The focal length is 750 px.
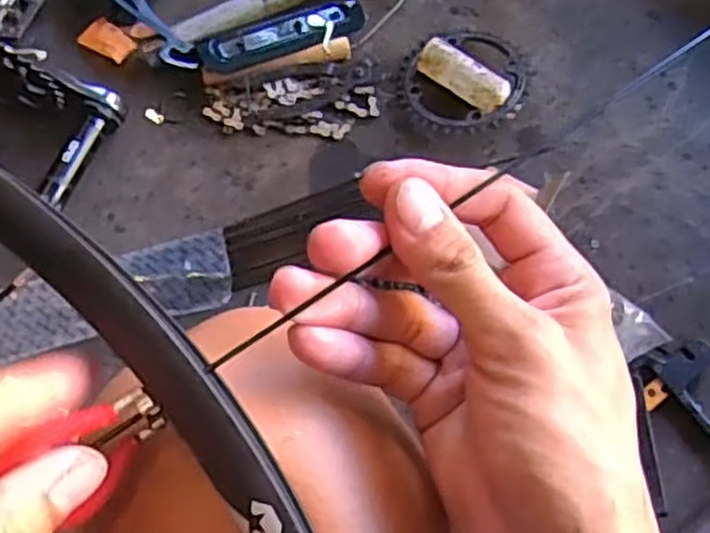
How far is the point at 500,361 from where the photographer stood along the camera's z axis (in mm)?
227

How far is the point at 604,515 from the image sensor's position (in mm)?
217

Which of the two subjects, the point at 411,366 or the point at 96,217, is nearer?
the point at 411,366

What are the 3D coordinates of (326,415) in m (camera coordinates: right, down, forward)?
(-0.010, 0.051, 0.258)

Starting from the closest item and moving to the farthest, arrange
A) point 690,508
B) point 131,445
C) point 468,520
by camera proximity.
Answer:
point 131,445, point 468,520, point 690,508

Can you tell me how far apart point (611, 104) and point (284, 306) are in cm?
65.3

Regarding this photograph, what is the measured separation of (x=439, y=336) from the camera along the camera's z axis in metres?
0.27

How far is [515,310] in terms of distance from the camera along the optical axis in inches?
9.08

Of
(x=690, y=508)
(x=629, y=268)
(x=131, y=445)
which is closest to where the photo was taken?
(x=131, y=445)

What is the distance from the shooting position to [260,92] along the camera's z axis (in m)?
0.78

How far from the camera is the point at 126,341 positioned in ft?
0.71

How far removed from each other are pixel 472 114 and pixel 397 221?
0.56m

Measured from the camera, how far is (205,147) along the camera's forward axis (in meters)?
0.79

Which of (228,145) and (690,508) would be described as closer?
(690,508)

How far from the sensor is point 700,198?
0.76m

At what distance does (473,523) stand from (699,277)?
576 millimetres

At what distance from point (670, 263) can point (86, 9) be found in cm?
67.0

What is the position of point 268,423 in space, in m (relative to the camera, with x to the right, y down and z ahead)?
(-0.028, 0.051, 0.248)

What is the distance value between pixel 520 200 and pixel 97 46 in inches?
26.65

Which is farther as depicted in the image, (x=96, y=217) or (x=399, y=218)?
(x=96, y=217)

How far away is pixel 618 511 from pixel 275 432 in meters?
0.11

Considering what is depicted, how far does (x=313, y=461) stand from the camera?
0.808 feet

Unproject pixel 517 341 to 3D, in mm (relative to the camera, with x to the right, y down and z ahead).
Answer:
(49, 23, 225)
